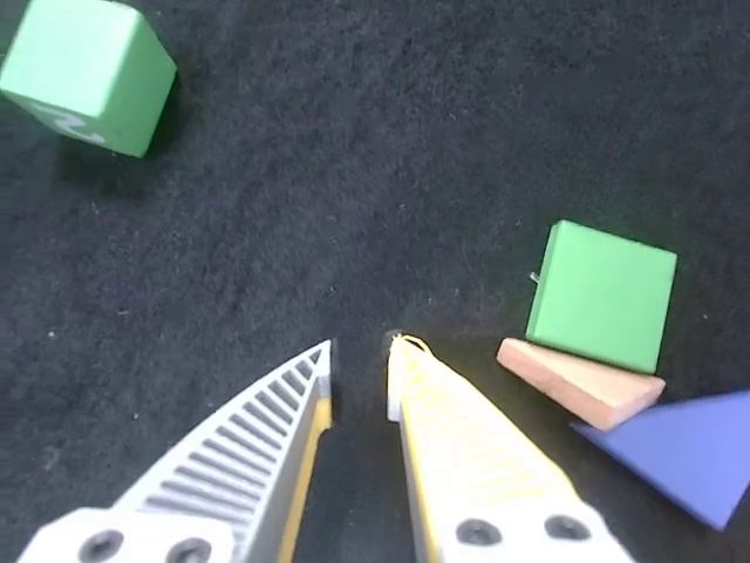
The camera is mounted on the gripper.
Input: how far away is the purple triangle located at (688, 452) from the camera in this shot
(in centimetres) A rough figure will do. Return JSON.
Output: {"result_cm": 14}
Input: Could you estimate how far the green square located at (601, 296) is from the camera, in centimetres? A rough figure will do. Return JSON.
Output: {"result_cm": 14}
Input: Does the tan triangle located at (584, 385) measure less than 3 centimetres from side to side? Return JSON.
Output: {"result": true}
